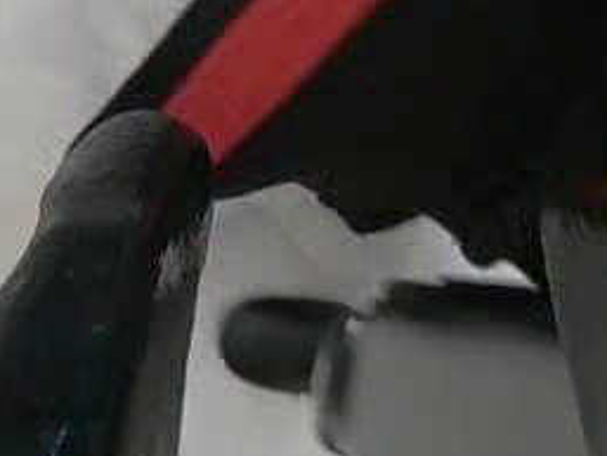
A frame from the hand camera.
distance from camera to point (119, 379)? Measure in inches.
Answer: 2.4 in.
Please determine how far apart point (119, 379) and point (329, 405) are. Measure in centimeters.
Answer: 32.2 cm.
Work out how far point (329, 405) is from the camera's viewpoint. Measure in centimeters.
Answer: 37.7 cm.
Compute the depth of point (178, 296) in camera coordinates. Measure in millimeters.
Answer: 82 mm.
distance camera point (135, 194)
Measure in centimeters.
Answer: 7.9 cm.
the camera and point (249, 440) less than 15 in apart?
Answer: Nope.
